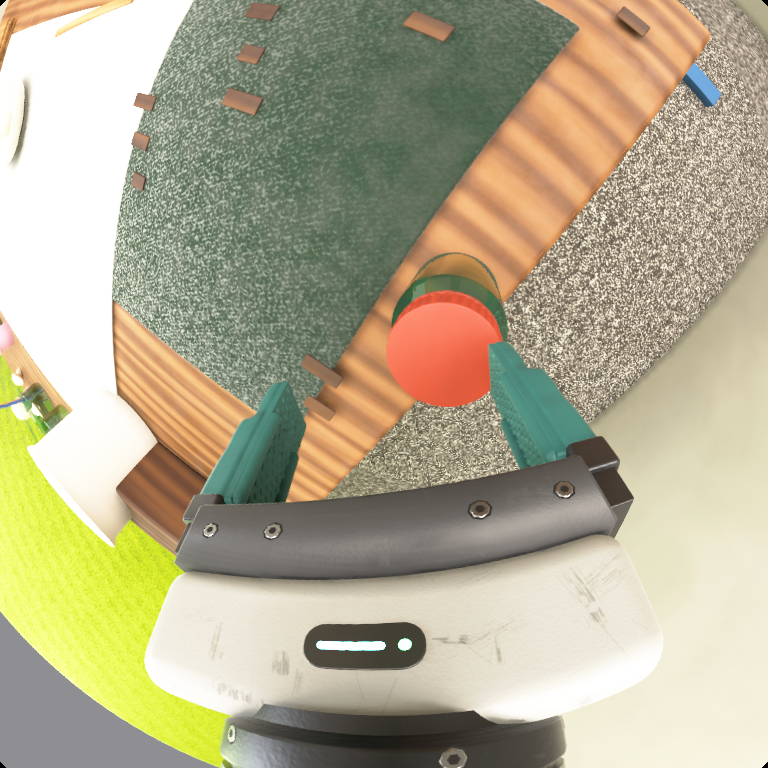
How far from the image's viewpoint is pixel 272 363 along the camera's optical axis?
37.8 cm

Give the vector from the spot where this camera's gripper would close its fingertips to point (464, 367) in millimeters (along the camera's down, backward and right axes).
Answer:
(-11, -27, 42)

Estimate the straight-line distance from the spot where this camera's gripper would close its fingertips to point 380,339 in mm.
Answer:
187

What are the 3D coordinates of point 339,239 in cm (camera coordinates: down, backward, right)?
(-13.4, -27.8, -4.1)

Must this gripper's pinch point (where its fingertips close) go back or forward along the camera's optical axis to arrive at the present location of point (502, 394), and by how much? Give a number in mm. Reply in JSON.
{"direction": "back", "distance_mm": 25}

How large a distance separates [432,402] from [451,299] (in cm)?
6.5

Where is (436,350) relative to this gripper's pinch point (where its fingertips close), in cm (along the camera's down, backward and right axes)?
(-2.1, -2.6, 2.6)

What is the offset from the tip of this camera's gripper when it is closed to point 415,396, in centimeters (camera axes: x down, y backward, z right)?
(0.6, -4.7, 1.6)

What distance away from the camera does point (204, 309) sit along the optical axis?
360 millimetres

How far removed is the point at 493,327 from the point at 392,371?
0.065 meters

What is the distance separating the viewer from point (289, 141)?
232 mm

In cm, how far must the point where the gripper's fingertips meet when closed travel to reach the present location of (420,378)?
4.3

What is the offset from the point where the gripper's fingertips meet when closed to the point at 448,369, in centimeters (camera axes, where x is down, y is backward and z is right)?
(-1.0, -3.1, 3.4)

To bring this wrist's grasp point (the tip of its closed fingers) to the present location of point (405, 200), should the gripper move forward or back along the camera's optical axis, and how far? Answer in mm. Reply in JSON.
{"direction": "forward", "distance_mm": 92}

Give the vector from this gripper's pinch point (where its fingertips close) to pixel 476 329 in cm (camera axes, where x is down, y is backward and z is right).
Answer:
(-3.1, -1.3, 4.6)

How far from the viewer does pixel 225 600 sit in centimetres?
4.7

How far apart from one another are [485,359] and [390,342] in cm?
5.5

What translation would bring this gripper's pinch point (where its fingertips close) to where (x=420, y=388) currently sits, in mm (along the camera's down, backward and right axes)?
(1, -43, 19)

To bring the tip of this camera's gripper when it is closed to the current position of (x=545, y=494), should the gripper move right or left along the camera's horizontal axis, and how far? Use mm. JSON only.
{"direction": "right", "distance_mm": 28}

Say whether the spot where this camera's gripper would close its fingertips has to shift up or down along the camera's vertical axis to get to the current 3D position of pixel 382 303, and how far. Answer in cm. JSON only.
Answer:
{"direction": "up", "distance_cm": 8.1}
